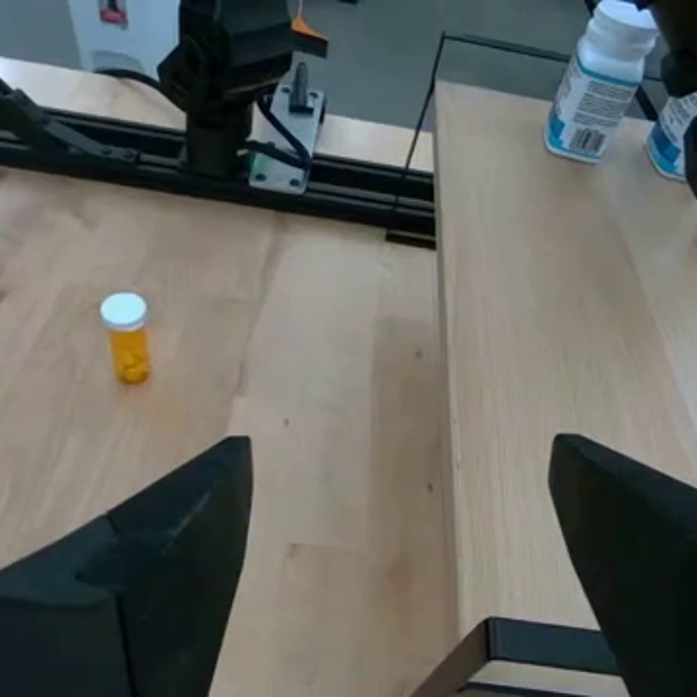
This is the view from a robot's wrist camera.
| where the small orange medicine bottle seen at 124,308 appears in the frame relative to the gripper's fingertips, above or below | above |
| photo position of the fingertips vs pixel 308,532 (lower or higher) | higher |
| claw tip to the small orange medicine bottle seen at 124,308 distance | 30.4 cm |
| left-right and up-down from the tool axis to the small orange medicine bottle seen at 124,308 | 14.0 cm left, 5.2 cm down |
